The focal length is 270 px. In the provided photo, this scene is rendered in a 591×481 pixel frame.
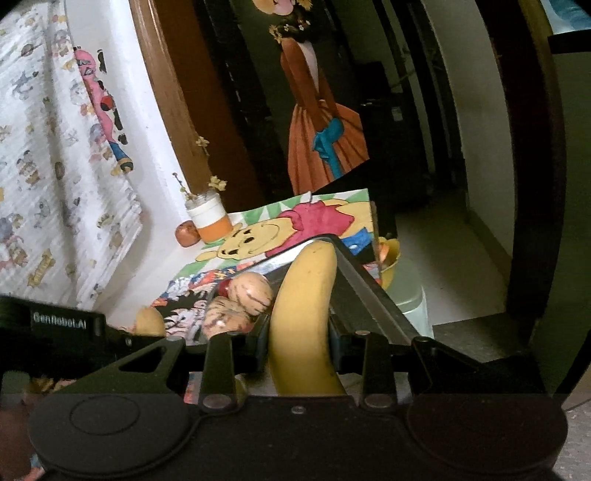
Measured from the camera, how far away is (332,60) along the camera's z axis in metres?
1.050

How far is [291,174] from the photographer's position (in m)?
0.950

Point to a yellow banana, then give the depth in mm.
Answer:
(307,315), 125 mm

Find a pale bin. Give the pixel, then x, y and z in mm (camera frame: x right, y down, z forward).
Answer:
(410, 307), at (278, 130, 640)

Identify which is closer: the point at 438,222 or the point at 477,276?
the point at 477,276

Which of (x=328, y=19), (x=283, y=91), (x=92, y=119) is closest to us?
(x=92, y=119)

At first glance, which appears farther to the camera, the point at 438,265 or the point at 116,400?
the point at 438,265

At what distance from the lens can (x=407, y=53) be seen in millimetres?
1704

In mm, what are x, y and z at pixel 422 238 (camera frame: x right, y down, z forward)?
(749, -99, 1556)

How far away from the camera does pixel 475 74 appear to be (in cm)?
79.4

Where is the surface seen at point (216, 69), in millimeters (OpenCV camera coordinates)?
(-255, -574, 689)

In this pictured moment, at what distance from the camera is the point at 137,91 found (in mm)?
542

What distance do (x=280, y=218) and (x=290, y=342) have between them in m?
0.497

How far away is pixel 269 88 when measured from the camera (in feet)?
2.708

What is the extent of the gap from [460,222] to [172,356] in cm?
187.4

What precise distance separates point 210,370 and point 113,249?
521 millimetres

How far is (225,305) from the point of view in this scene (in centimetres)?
28.8

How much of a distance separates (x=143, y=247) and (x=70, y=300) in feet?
0.800

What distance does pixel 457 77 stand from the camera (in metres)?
1.006
